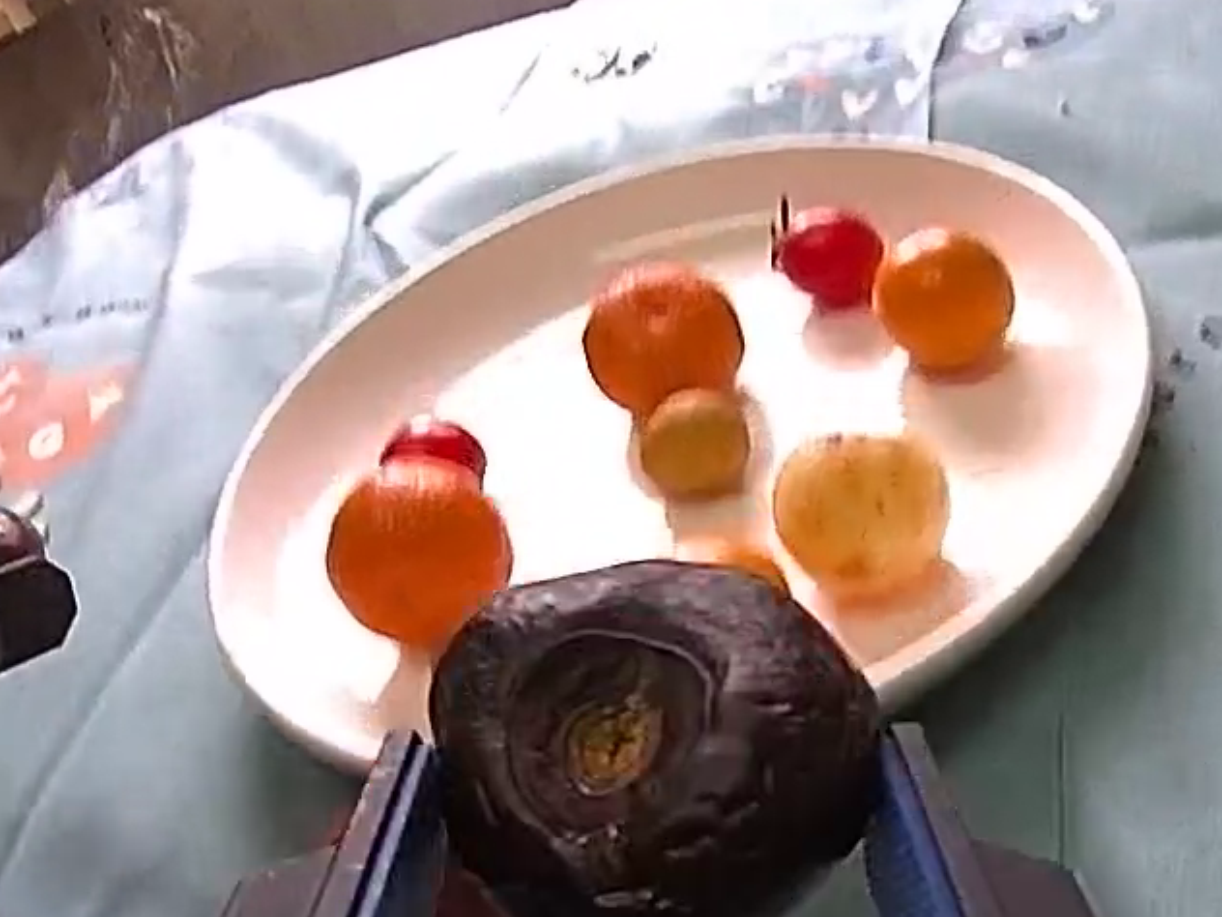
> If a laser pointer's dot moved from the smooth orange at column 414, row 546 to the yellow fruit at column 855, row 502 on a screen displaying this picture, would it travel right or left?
right
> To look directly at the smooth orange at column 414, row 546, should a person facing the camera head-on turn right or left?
right
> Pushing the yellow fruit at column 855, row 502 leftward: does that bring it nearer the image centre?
yes
